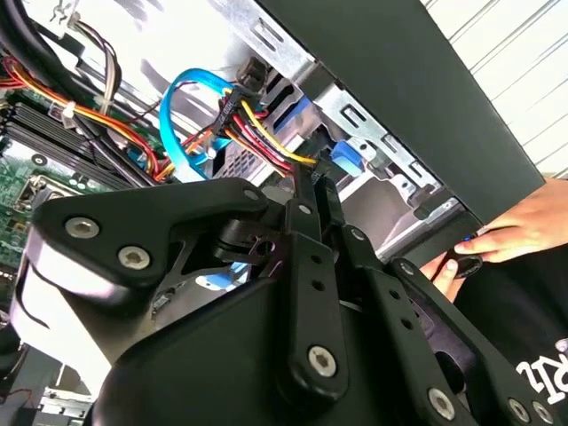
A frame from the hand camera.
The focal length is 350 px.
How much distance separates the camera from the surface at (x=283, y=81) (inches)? Depth: 9.1 in.
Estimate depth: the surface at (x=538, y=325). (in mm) That's 508 mm.
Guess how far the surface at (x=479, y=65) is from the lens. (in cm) I'd say 31.2 cm.
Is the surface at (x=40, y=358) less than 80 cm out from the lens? yes
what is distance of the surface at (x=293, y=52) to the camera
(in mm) Roughly 125 mm from the viewpoint.
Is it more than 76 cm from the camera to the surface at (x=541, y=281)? no
